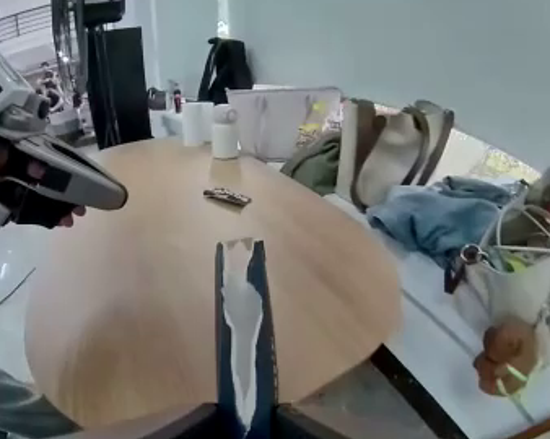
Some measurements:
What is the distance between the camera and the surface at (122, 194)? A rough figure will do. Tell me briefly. The camera is 21 centimetres from the surface at (122, 194).
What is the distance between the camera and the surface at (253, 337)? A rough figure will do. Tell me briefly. The camera is 10 centimetres from the surface at (253, 337).
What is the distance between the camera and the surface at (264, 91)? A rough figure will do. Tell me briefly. The camera is 79 centimetres from the surface at (264, 91).
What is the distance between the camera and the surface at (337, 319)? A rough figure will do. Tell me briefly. The camera is 24 centimetres from the surface at (337, 319).
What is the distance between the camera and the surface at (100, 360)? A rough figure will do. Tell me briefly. The camera is 16 centimetres from the surface at (100, 360).
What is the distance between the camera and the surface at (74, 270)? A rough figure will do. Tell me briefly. The camera is 26 centimetres from the surface at (74, 270).
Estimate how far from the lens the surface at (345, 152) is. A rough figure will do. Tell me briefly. Estimated at 60 centimetres.
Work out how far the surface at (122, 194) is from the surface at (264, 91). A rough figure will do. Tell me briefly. Somewhere around 70 centimetres.
